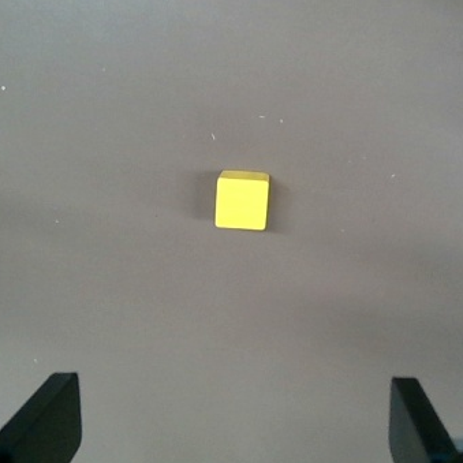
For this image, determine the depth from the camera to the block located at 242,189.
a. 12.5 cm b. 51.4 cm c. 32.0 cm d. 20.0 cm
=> b.
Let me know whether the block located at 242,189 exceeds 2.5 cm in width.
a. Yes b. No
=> a.
